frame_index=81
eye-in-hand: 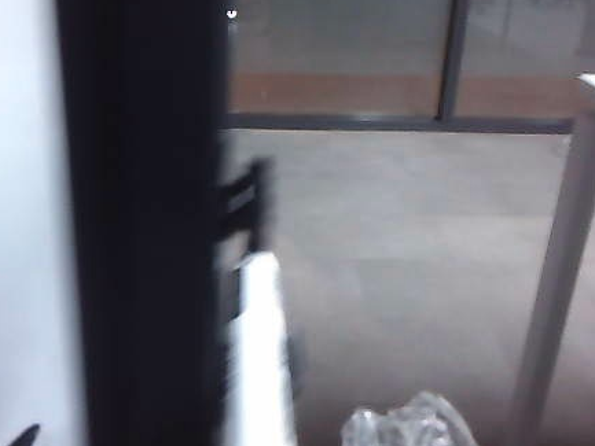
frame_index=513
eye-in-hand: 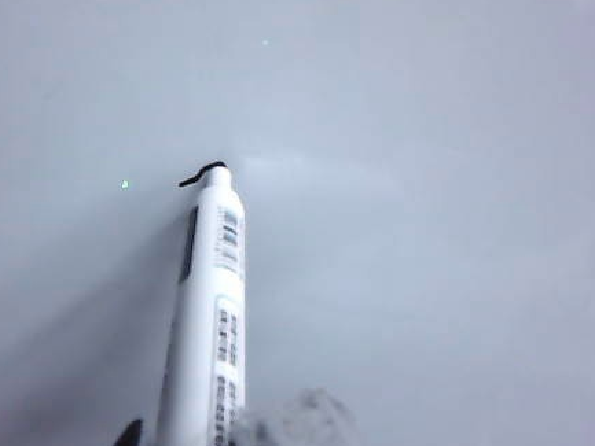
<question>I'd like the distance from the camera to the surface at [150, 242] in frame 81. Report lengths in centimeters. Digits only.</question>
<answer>13.4</answer>
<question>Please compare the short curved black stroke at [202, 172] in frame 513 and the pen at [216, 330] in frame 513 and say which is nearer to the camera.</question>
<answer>pen</answer>
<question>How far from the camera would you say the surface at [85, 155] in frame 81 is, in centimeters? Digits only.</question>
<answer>13.0</answer>
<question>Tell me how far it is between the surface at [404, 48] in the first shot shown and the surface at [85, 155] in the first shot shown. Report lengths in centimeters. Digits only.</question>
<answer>237.3</answer>
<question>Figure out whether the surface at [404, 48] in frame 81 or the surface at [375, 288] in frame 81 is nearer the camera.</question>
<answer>surface at [375, 288] in frame 81</answer>
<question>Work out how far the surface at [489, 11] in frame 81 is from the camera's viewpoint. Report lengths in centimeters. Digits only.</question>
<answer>233.0</answer>
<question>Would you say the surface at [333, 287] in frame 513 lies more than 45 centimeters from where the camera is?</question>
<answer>No.</answer>
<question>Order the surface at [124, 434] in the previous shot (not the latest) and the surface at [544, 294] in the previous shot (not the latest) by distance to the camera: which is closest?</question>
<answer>surface at [124, 434] in the previous shot (not the latest)</answer>
